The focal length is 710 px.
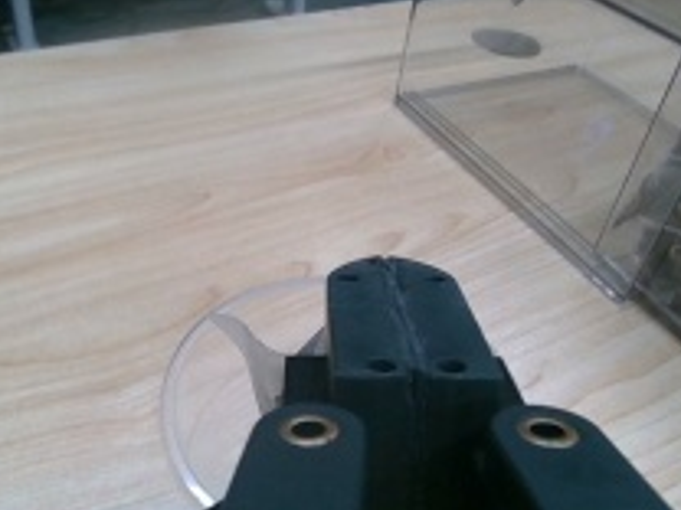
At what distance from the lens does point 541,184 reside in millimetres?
334

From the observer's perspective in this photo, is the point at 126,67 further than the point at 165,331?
Yes

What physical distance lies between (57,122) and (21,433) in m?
0.192

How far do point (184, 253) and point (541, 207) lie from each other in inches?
6.52

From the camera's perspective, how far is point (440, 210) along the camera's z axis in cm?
34.7

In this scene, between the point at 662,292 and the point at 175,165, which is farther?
the point at 175,165

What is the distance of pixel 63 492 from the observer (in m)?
0.209

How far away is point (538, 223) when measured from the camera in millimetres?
341

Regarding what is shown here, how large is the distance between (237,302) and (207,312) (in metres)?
0.012

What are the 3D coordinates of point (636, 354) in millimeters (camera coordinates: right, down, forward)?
(119, 40, 288)

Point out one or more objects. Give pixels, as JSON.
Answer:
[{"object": "cup", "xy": [253, 361]}]

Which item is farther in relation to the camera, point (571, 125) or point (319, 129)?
point (319, 129)

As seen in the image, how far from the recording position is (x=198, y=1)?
6.618ft

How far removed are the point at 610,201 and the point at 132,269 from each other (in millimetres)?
200

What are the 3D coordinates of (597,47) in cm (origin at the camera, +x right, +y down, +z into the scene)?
(10.3, -8.3, 29.1)

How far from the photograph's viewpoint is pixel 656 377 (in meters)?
0.280

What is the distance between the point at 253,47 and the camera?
0.457 metres

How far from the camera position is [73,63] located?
0.410 meters
